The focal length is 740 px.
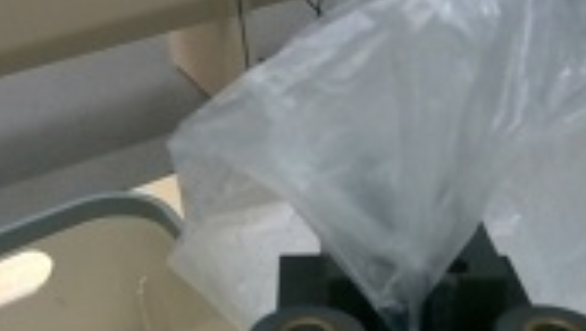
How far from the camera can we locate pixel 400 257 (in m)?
0.089

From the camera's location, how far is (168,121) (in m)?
2.120

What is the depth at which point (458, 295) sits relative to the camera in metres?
0.081

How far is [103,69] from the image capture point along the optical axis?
2460 millimetres

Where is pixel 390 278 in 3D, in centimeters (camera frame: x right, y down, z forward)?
(1.2, 1.4, 8.9)

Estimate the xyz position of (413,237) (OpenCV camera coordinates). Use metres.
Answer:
(0.015, 0.009, 0.091)

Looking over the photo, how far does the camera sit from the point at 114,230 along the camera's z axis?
36.3 centimetres

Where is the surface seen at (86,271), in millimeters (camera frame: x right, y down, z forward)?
(-101, 52, 367)

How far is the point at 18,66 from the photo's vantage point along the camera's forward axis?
1616mm

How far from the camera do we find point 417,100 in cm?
10.1

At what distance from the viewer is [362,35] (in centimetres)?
11.0

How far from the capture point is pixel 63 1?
159.3cm

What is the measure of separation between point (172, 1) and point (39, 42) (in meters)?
0.309
